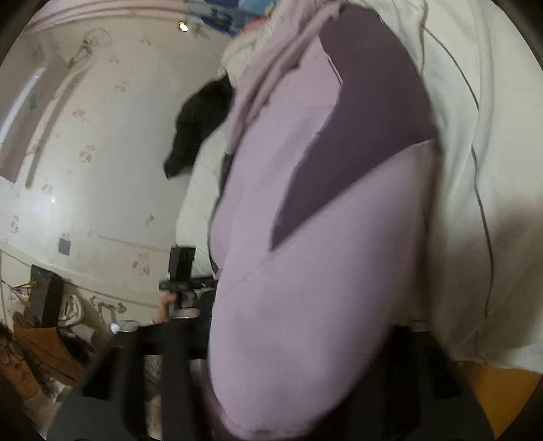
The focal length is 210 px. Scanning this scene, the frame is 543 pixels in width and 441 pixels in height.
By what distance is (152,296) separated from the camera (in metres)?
1.01

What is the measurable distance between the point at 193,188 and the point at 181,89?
0.85 m

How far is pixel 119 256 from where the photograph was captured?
0.94m

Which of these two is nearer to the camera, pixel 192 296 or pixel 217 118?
pixel 192 296

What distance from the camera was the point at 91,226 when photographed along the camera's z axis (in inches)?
34.22

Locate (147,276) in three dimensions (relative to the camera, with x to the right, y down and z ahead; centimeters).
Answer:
(-69.5, 31.1, 100.5)

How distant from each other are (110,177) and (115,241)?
14.53 inches

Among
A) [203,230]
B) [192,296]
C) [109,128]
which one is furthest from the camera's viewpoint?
[109,128]

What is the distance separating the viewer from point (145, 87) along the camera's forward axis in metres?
0.98

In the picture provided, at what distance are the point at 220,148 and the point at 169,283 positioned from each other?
1.803 ft

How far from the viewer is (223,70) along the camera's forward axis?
860 millimetres

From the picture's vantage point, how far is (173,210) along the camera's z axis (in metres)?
1.07

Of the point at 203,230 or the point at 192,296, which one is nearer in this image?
the point at 192,296

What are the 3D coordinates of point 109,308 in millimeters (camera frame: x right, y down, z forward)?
(-966, 515, 890)

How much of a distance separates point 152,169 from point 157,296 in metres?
0.73

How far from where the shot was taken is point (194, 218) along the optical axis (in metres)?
0.71

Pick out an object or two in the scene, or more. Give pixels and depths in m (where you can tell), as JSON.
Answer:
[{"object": "black garment", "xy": [200, 118], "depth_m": 0.700}, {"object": "white bed sheet", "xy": [491, 169]}, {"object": "patterned wall", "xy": [85, 152]}]

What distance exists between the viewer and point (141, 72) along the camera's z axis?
94.8 cm
